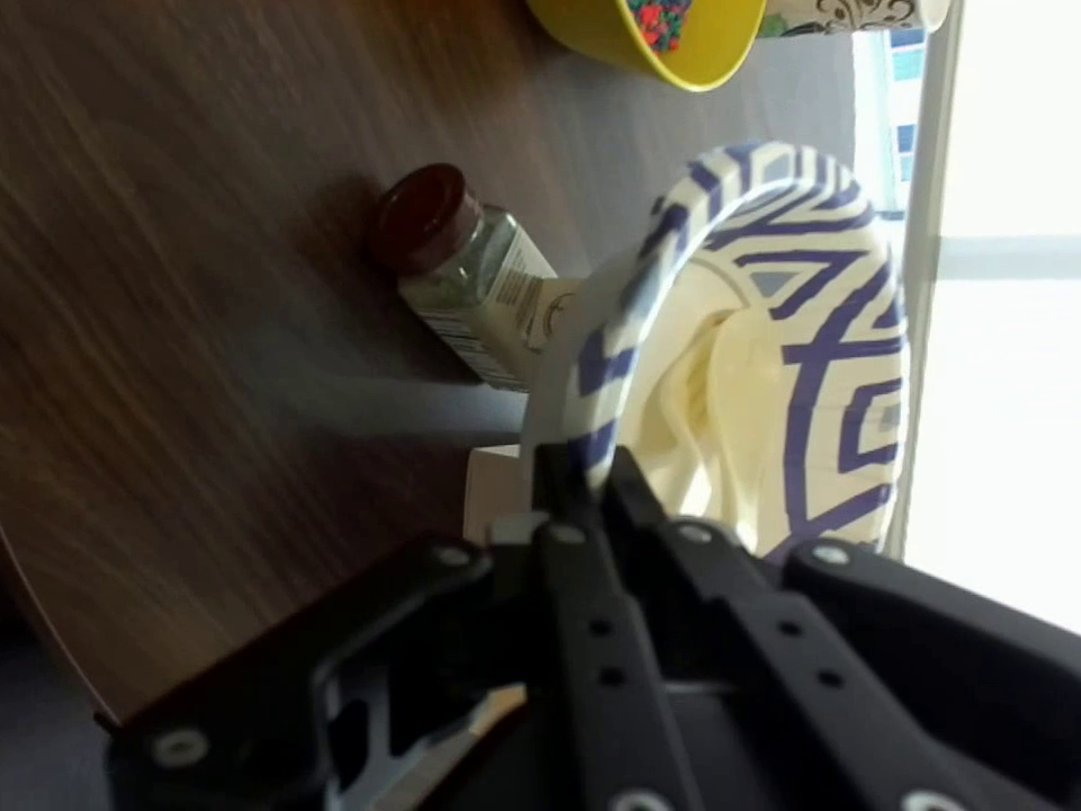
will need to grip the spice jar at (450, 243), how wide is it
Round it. Around 2in
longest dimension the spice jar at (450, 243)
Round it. Around 3in
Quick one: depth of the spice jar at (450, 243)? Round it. Around 12in
